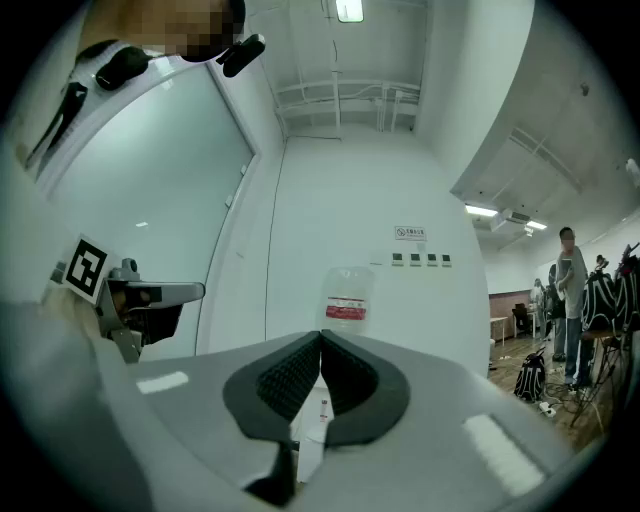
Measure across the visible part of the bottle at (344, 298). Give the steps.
Real size ~ 24.7 cm
Endpoints: (322, 295), (369, 302)
Size in pixels = sqrt((369 - 322)**2 + (302 - 295)**2) = 48 px
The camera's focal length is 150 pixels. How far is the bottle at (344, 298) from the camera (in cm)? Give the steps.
Distance = focal length * real size / size in pixels = 150 * 24.7 / 48 = 77.2 cm
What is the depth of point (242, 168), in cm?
109.5
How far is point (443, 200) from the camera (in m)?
1.141
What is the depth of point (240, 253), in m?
1.107
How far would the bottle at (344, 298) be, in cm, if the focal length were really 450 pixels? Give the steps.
Distance = focal length * real size / size in pixels = 450 * 24.7 / 48 = 231.6 cm
